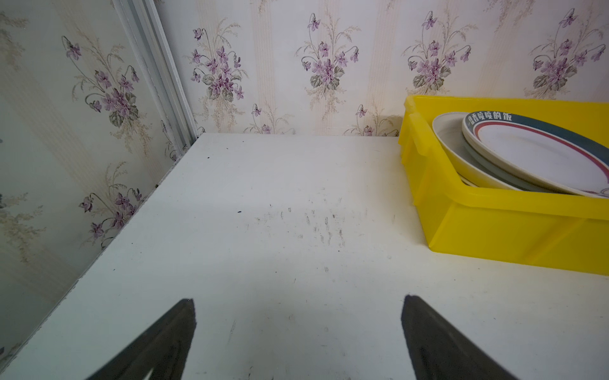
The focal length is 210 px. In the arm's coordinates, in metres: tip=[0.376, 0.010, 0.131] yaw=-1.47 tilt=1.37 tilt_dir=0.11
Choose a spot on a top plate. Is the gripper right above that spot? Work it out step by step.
Top plate: at (540, 154)
Going straight down, the gripper lands: below the image
Error right in the image ≈ 0.321 m
Error up in the image ≈ 0.204 m
Image right, in the arm's axes = (cos(yaw), sin(yaw)) = (cos(-1.47), sin(-1.47)) = (0.101, -0.995)
Image up, in the arm's axes = (-sin(yaw), cos(yaw)) = (0.995, 0.101)
Move = error right · image right + error up · image up = 0.321 · (0.101, -0.995) + 0.204 · (0.995, 0.101) = (0.235, -0.299) m
Target = tip + move = (0.376, 0.010) + (0.235, -0.299) = (0.611, -0.289) m
Length of the move = √(0.235² + (-0.299)²) = 0.380 m
Lined up (within 0.02 m)? 0.380 ≥ 0.02, so no
